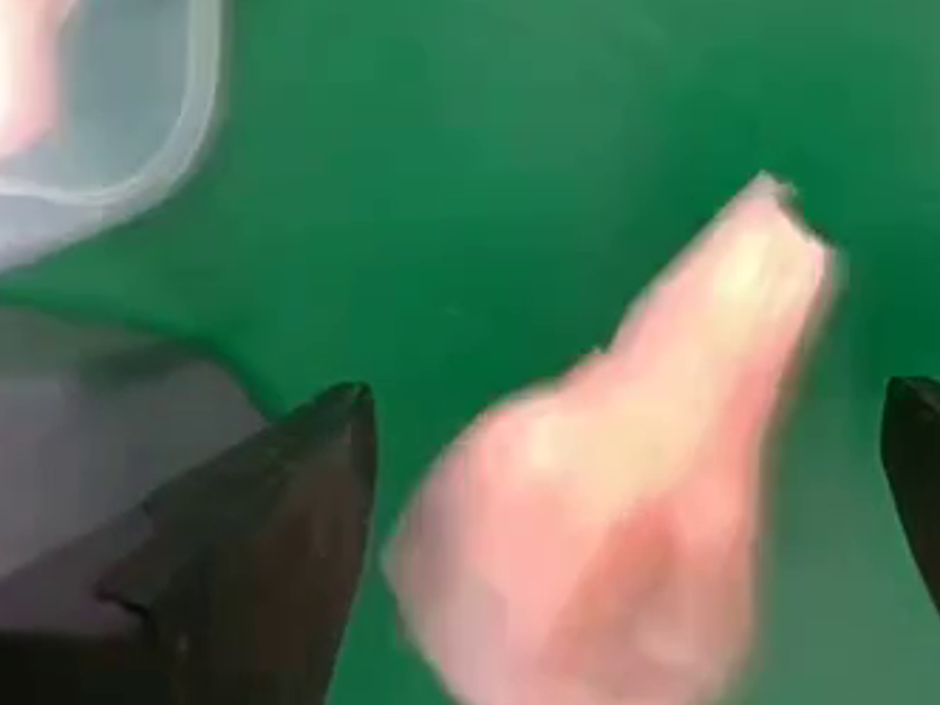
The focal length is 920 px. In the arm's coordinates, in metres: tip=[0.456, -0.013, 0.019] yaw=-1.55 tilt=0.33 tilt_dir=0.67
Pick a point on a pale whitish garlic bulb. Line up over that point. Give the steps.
Pale whitish garlic bulb: at (604, 502)
Spot straight below the gripper: (618, 431)
Gap right in the image ≈ 0.000 m
Gap up in the image ≈ -0.003 m
Image right, in the arm's axes = (cos(yaw), sin(yaw)) = (cos(-1.55), sin(-1.55)) = (0.021, -1.000)
Image up, in the arm's axes = (-sin(yaw), cos(yaw)) = (1.000, 0.021)
Move = gap right × image right + gap up × image up = 0.000 × (0.021, -1.000) + (-0.003) × (1.000, 0.021) = (-0.003, 0.000) m
Goal = tip + move = (0.456, -0.013) + (-0.003, 0.000) = (0.453, -0.013) m
Length of the move = √((-0.003)² + 0.000²) = 0.003 m
Lined up before the move (within 0.02 m)? 0.003 < 0.02, so yes
